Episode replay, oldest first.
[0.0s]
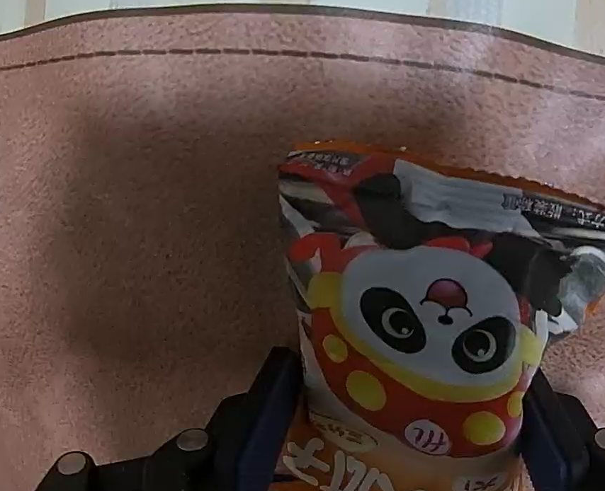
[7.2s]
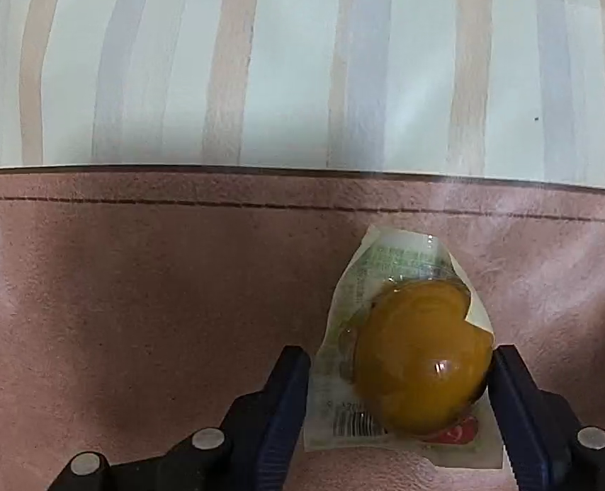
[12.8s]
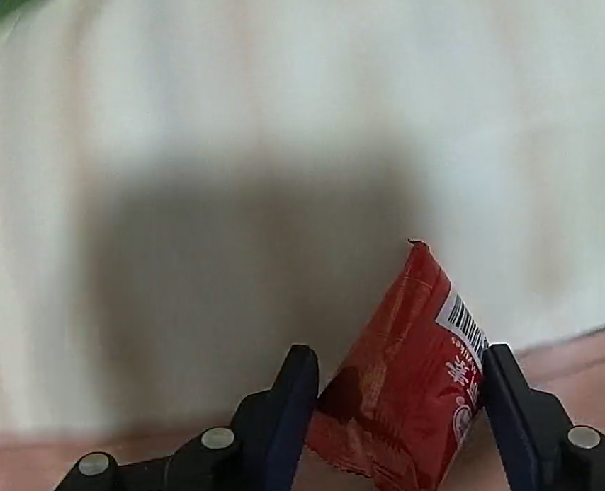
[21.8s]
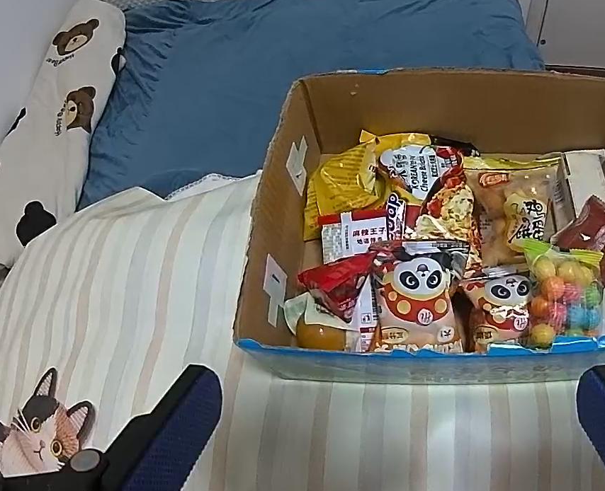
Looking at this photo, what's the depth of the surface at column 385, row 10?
1.181m
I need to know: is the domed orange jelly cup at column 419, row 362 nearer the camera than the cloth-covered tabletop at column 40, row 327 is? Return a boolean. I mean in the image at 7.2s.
True
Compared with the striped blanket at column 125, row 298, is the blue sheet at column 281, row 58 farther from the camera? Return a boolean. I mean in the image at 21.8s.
True
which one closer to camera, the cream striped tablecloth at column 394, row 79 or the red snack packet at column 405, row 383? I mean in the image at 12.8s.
The red snack packet
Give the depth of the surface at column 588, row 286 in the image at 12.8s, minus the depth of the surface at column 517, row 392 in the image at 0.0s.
0.025m
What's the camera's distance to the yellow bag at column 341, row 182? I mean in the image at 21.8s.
0.389m
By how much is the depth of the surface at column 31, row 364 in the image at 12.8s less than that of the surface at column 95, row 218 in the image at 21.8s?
0.341m
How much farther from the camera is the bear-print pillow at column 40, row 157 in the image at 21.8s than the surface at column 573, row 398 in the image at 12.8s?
0.870m
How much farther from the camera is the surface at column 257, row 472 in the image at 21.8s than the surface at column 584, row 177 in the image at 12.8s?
0.213m
